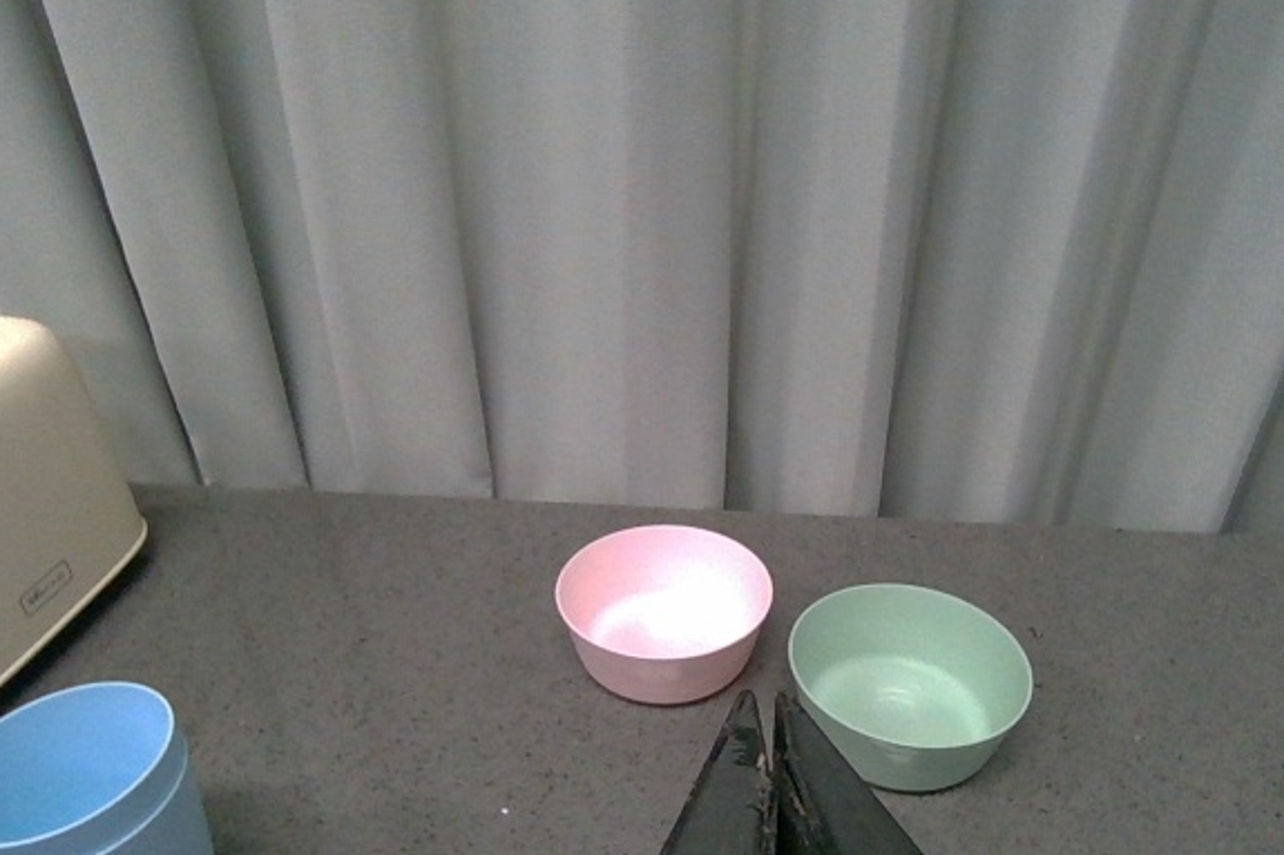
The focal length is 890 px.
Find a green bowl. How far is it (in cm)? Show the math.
Position in the image: (914, 677)
Opposite edges: (841, 590), (984, 764)
Size in the image = sqrt((984 - 841)**2 + (764 - 590)**2) = 225 px
Real size ~ 11.9 cm
Distance = focal length * real size / size in the image = 890 * 11.9 / 225 = 47.1 cm
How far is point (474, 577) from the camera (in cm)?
58.0
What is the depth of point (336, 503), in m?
0.66
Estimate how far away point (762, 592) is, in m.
0.50
